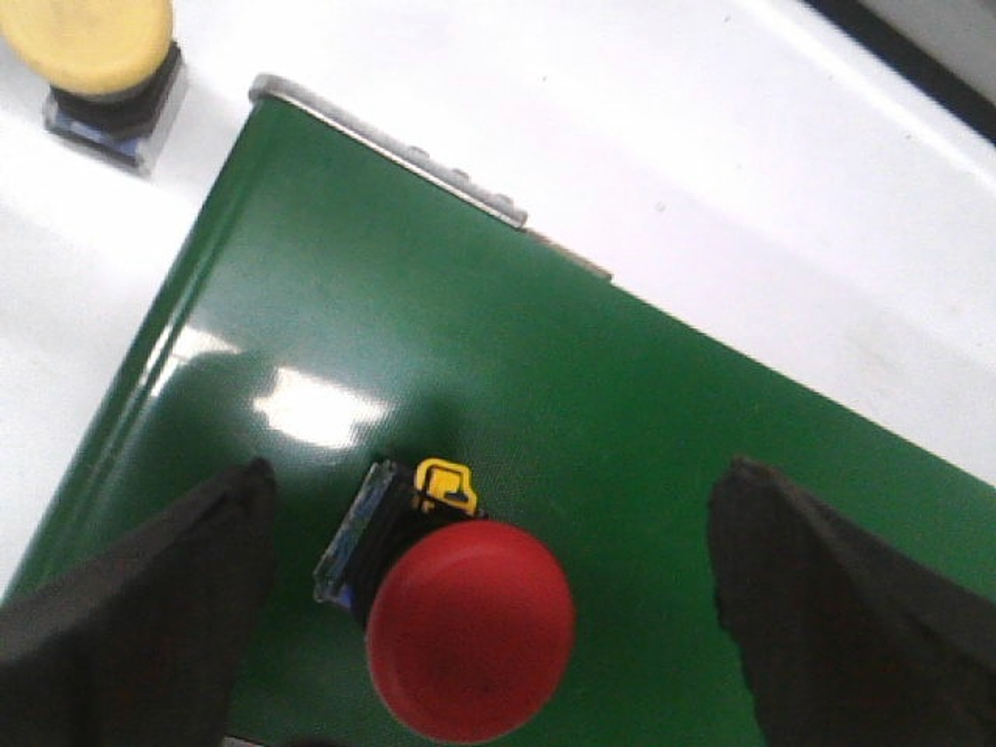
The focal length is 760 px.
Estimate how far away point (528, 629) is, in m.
0.137
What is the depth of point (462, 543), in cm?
13.6
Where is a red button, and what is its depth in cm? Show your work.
Pixel: (472, 615)
Edge pixels: (392, 711), (550, 553)
Apparent size = sqrt((550 - 392)**2 + (711 - 553)**2) = 223 px
Real size ~ 3.8 cm
Depth = focal length * real size / apparent size = 760 * 3.8 / 223 = 13.0 cm
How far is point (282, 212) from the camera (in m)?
0.197
